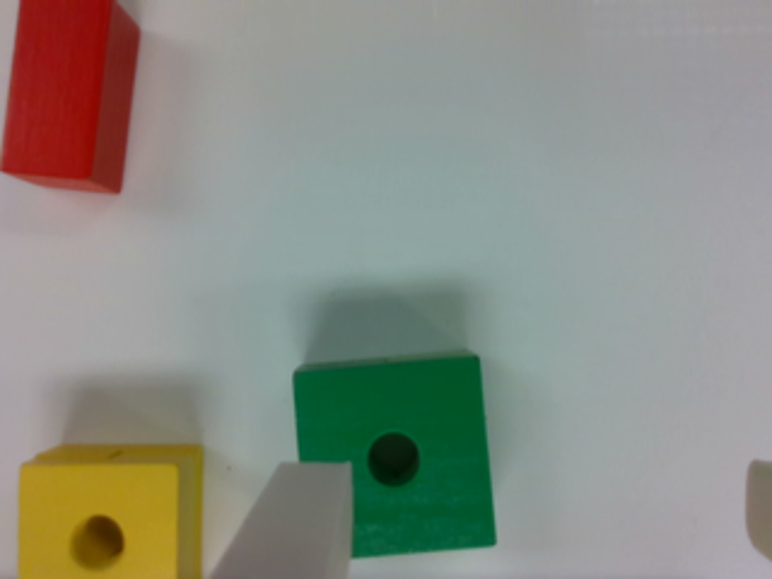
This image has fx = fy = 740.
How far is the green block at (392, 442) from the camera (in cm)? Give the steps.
Physical size ≈ 5.7 cm
Edges: (386, 359), (402, 552)
Size in the image = √((402 - 386)² + (552 - 359)²) = 194 px
Depth = focal length · physical size / size in the image = 740 · 5.7 / 194 = 21.7 cm
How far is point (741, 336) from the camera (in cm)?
25.0
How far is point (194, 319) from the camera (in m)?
0.249
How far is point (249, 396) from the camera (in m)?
0.249
